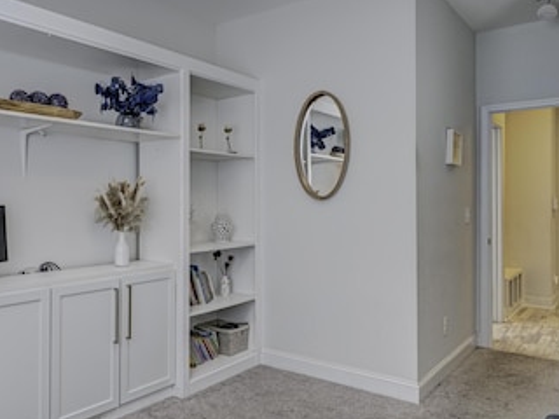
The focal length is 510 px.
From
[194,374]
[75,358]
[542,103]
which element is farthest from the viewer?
[542,103]

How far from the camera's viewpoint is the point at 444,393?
3653 mm

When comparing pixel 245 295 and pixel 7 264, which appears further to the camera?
pixel 245 295

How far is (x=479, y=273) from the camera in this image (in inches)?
187

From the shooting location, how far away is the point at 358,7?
11.9 feet

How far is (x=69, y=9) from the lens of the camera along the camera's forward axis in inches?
120

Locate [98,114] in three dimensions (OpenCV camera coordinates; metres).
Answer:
(-1.19, -0.62, 3.21)

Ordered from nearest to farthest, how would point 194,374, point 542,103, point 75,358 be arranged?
point 75,358, point 194,374, point 542,103

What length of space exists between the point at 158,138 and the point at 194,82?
559 millimetres

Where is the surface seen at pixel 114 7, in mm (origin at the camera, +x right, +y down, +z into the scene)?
(-1137, -1385, 3361)

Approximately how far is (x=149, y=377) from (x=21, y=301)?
105 centimetres

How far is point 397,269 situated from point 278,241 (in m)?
0.93

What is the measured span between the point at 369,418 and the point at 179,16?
3.12 metres

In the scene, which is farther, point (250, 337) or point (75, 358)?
point (250, 337)

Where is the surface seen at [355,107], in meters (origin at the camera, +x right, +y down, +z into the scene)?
(0.51, -0.71, 3.67)

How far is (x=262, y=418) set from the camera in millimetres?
3072

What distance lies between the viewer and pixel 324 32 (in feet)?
12.4

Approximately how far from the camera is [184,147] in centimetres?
329

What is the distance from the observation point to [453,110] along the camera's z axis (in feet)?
13.7

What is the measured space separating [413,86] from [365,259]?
46.5 inches

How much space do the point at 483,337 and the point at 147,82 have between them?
3.57 m

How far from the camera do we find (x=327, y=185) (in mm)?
3783

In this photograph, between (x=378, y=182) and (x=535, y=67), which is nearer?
(x=378, y=182)
